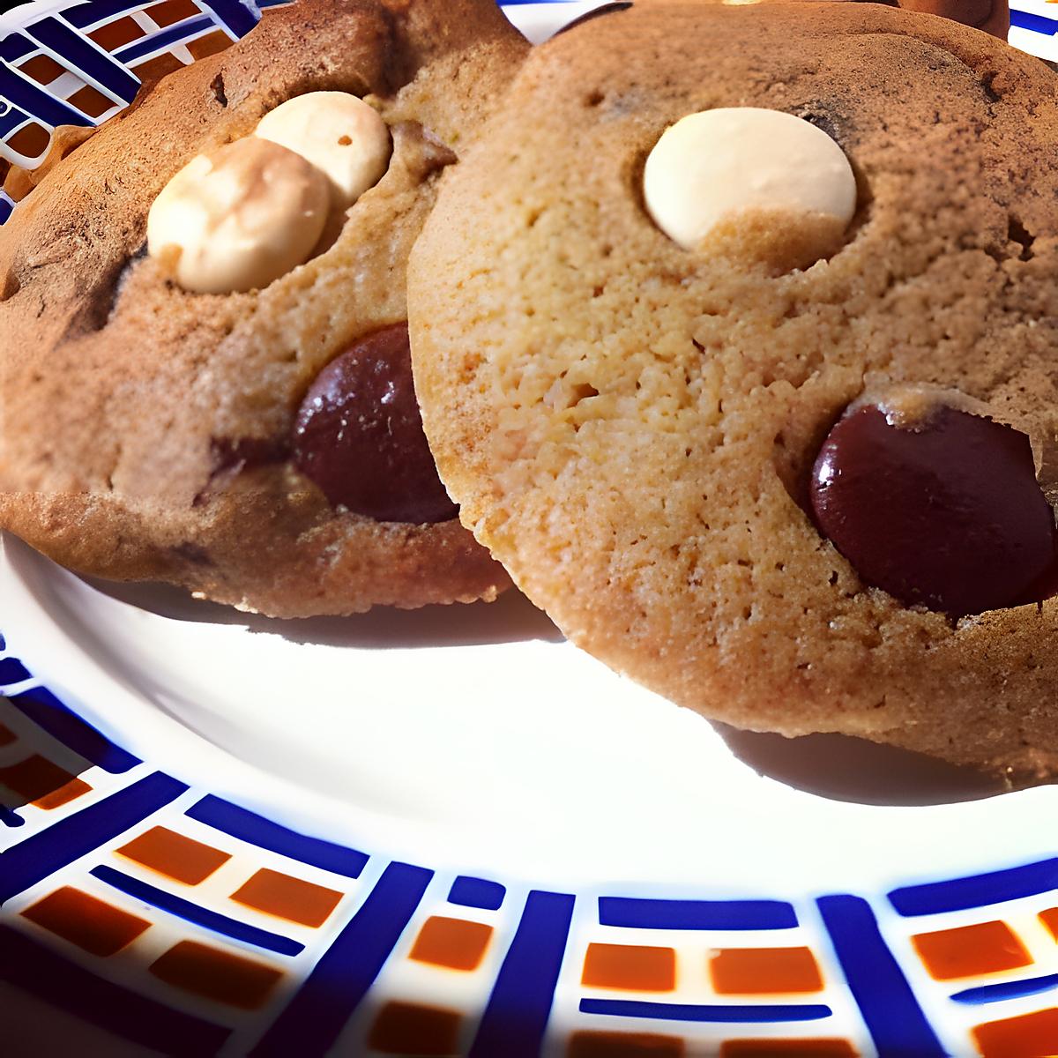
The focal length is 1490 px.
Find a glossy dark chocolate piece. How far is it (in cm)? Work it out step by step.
Location: (371, 434)
Opposite edges: (348, 351), (395, 520)
Span in the image = sqrt((395 - 348)**2 + (520 - 351)**2) = 175 px
Real span ~ 1.6 cm
Depth = focal length * real span / span in the image = 1490 * 1.6 / 175 = 13.6 cm
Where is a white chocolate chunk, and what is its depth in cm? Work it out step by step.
Location: (742, 173)
Opposite edges: (644, 179), (851, 166)
Span in the image = sqrt((851 - 644)**2 + (179 - 166)**2) = 207 px
Real span ~ 1.7 cm
Depth = focal length * real span / span in the image = 1490 * 1.7 / 207 = 12.2 cm
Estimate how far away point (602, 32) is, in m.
0.14
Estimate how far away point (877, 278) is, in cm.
12.5
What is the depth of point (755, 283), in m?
0.12
